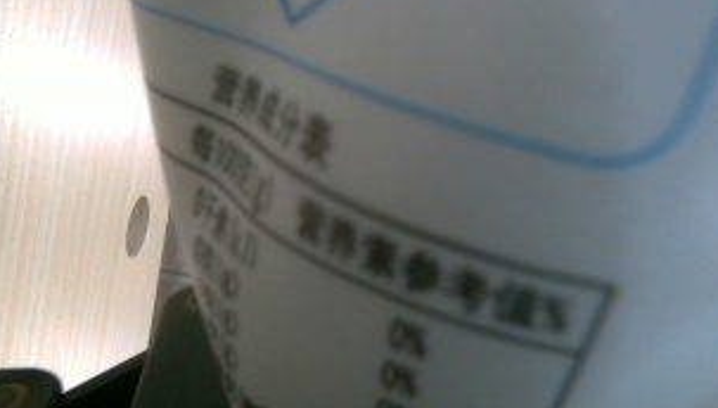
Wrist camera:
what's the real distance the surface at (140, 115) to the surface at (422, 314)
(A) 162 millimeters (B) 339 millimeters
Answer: B
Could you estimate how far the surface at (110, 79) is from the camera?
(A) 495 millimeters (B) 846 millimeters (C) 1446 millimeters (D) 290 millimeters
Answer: D
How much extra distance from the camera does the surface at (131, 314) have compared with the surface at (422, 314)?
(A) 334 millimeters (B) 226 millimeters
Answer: A
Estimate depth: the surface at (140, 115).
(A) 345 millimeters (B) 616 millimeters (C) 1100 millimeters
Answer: A
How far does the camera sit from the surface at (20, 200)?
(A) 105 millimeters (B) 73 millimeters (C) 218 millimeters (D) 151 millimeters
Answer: C
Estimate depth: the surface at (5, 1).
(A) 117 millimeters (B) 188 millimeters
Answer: B
